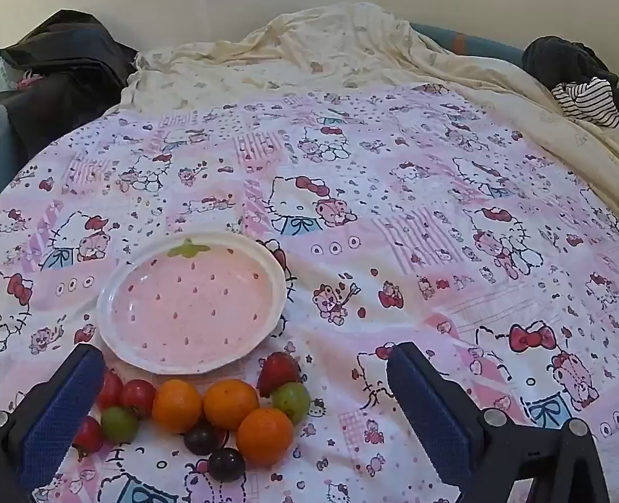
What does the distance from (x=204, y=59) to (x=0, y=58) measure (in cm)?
85.3

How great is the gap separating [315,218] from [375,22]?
1.273 meters

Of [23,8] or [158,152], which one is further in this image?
[23,8]

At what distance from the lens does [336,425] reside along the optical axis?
0.241 m

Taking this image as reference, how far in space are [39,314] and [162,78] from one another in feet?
3.623

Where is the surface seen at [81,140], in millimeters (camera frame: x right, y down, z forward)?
(-460, -235, 567)

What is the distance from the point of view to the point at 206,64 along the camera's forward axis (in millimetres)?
1218

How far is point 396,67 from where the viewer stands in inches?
43.23

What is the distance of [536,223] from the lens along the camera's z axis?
1.358ft

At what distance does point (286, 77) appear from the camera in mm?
1061

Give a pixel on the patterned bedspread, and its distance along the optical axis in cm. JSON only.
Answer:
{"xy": [455, 240], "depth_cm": 38.8}

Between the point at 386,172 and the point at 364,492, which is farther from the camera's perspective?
the point at 386,172

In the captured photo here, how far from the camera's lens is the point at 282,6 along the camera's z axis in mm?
1343

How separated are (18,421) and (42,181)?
577 millimetres

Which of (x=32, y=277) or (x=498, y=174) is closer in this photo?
(x=32, y=277)

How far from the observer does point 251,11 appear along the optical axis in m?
1.322

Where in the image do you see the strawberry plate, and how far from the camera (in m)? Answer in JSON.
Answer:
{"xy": [110, 307], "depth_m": 0.310}

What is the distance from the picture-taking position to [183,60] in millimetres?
1235

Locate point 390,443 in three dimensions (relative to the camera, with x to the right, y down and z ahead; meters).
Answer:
(0.067, 0.141, 0.224)
